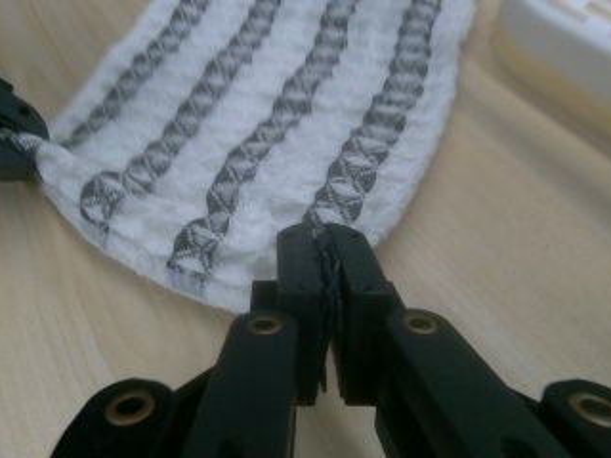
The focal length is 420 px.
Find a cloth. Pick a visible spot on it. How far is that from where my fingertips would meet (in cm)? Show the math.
Where the fingertips would meet: at (311, 253), depth ≈ 11.2 cm
Cloth: at (249, 124), depth ≈ 15.0 cm
Forward = object depth - fingertip depth = 15.0 - 11.2 = 3.8 cm
Right of the fingertips ≈ -1.9 cm
Down from the fingertips ≈ -4.4 cm
Total distance = sqrt(forward^2 + right^2 + down^2) = sqrt(3.8^2 + (-1.9)^2 + (-4.4)^2) = 6.1 cm
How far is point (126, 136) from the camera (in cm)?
15.4
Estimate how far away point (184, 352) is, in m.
0.117
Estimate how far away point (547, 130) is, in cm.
14.2
